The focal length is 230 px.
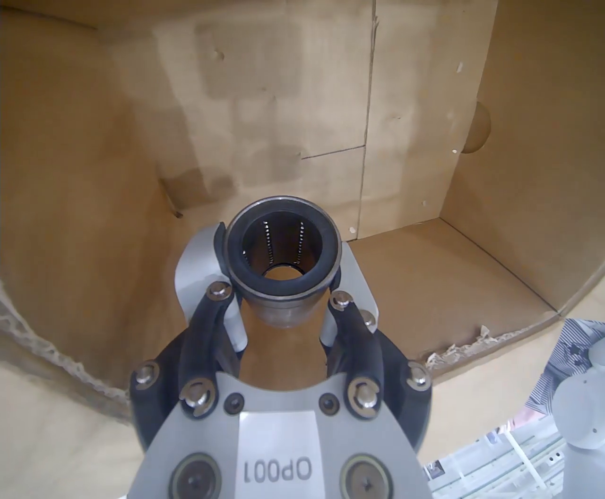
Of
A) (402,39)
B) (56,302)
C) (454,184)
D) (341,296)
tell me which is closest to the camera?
(56,302)

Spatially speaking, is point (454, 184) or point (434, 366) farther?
point (454, 184)

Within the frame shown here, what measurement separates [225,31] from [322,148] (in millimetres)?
105

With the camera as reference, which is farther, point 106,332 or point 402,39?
point 402,39

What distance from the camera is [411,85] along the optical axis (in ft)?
0.591

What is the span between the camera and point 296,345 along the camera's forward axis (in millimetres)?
188

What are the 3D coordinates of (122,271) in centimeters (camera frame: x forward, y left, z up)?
(10.3, 7.7, -1.2)

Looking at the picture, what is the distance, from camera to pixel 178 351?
0.256 feet

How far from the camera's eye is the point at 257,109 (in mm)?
167

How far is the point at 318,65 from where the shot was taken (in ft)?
0.518

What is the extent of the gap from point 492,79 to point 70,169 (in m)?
0.302

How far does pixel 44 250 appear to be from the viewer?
0.212 feet

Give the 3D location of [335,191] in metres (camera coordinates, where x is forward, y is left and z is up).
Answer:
(0.226, -0.048, 0.055)

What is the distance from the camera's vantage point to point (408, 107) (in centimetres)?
19.1

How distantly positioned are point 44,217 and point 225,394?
79 mm

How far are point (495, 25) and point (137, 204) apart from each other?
30.4 cm

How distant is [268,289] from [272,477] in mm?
56

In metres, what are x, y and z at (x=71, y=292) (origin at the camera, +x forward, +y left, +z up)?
(0.071, 0.072, -0.016)

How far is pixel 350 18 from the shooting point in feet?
0.472

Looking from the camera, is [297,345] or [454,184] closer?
[297,345]

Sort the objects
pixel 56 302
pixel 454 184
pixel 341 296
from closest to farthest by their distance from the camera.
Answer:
pixel 56 302 → pixel 341 296 → pixel 454 184

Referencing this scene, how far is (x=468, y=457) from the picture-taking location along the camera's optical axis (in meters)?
2.558

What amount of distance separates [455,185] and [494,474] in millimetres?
4229
